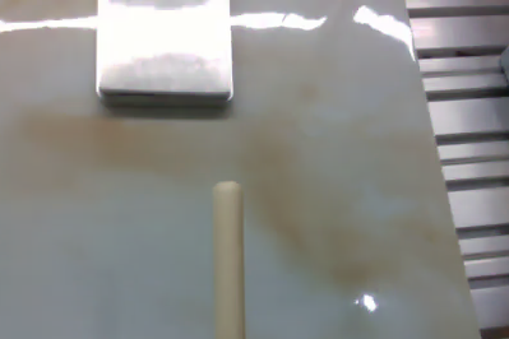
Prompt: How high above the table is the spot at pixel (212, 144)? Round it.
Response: 0 cm

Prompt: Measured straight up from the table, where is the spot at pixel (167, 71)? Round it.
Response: 2 cm

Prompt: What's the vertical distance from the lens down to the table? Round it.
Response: 42 cm

